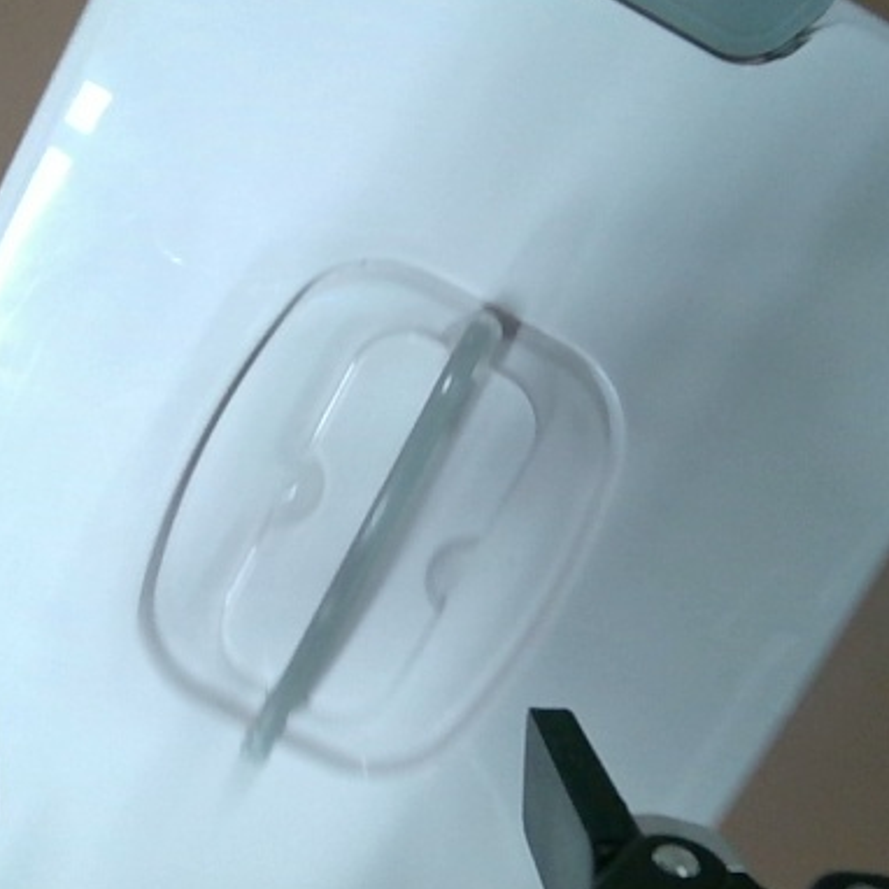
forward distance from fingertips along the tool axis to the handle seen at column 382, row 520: 0.07 metres
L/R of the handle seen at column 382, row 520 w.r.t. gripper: Right
